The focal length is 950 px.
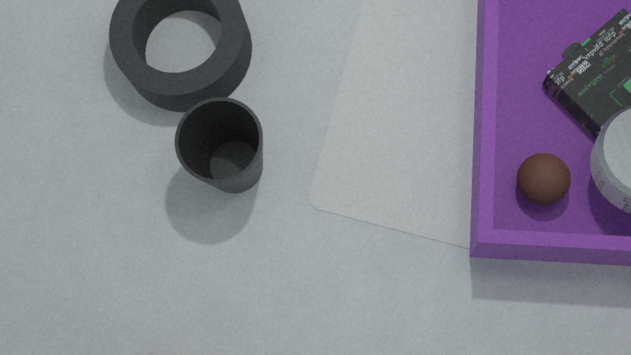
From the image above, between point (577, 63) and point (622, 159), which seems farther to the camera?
point (577, 63)

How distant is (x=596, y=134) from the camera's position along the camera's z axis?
0.78 meters

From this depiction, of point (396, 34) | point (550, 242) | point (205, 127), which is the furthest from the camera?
point (396, 34)

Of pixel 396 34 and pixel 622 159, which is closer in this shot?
pixel 622 159

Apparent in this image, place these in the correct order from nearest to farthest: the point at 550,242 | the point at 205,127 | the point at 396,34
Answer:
the point at 550,242
the point at 205,127
the point at 396,34

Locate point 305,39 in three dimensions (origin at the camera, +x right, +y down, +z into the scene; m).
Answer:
(-0.008, -0.121, 0.836)

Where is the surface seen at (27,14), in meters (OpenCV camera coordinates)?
(-0.260, -0.148, 0.860)

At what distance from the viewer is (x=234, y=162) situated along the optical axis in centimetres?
81.0

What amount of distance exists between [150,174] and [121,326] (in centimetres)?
13.1

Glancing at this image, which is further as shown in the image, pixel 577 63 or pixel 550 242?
pixel 577 63

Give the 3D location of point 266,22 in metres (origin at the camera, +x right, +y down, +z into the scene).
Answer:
(-0.043, -0.137, 0.842)

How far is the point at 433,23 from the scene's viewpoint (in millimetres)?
830

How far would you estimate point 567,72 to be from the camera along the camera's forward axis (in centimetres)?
77.7

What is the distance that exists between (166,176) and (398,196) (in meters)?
0.20

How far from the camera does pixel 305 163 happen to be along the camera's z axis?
2.658ft

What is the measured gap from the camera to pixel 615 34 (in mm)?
782

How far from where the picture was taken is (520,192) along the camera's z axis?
2.520 feet

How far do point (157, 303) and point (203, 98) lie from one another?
0.577 ft

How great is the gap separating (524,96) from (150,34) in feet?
1.09

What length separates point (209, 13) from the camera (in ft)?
2.76

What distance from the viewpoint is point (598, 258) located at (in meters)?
0.74

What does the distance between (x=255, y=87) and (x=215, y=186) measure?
0.12 metres

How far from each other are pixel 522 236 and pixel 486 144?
0.248ft
